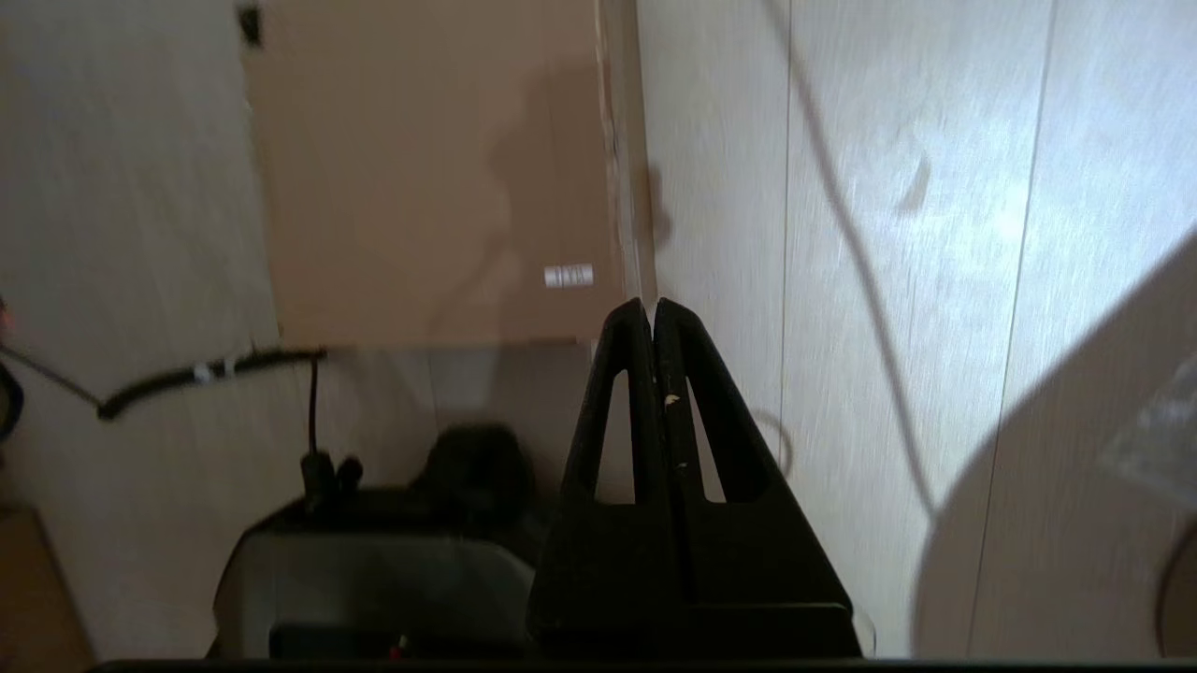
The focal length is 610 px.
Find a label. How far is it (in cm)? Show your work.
Pixel: (568, 275)
Opposite edges: (543, 278), (593, 274)
Size in the image = sqrt((593 - 543)**2 + (278 - 274)**2) = 50 px
Physical size ~ 4.2 cm
Distance = focal length * physical size / size in the image = 610 * 4.2 / 50 = 51.2 cm
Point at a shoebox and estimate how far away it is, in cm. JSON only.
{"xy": [422, 169], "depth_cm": 50.9}
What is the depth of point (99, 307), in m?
0.853
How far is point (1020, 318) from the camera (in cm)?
56.3
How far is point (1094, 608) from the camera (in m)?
0.599
